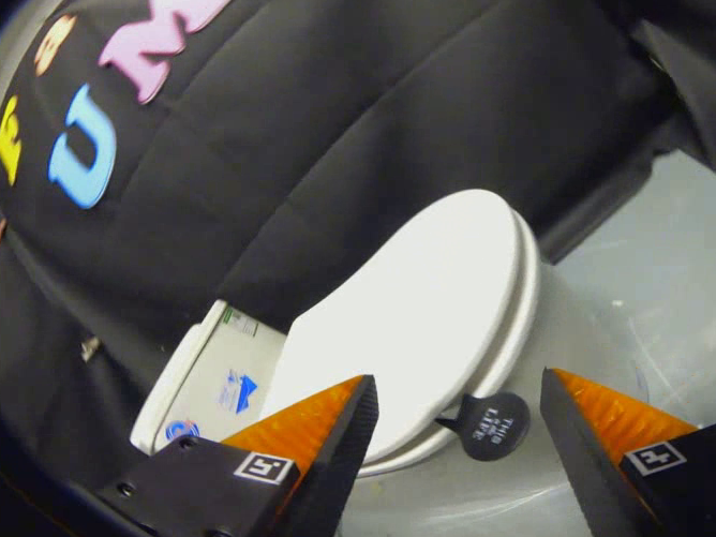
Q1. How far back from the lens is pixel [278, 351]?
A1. 477 mm

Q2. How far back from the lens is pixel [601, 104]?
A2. 531 mm

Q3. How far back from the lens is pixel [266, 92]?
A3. 591 mm

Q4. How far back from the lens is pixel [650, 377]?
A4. 352 mm

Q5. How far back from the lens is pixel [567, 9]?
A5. 424 mm

